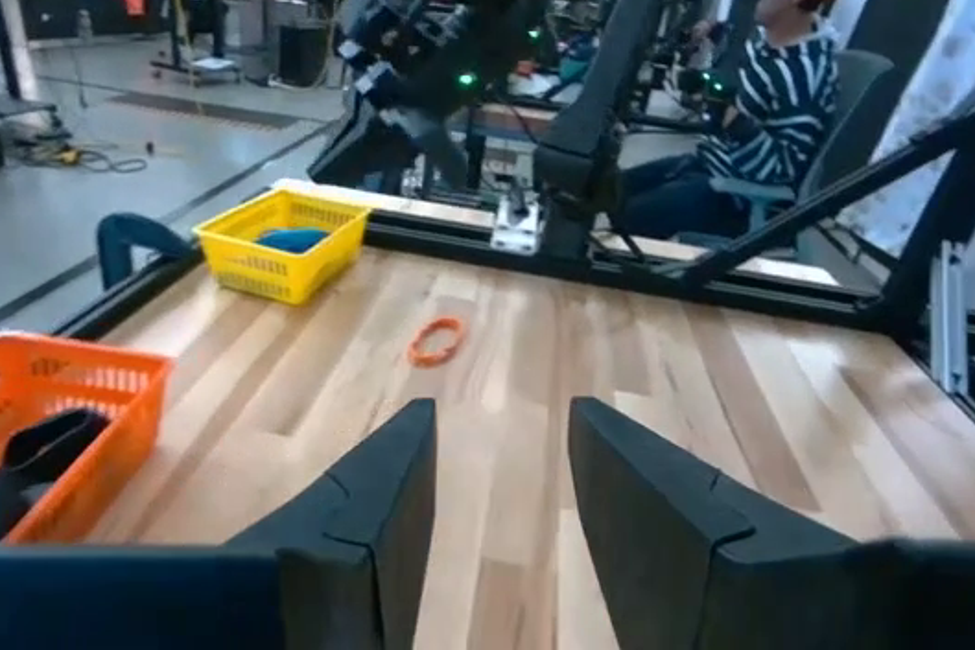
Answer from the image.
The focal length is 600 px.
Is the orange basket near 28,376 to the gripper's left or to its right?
left
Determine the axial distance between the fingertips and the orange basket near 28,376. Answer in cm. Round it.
24 cm
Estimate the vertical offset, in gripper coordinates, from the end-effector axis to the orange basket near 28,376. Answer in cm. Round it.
down 10 cm
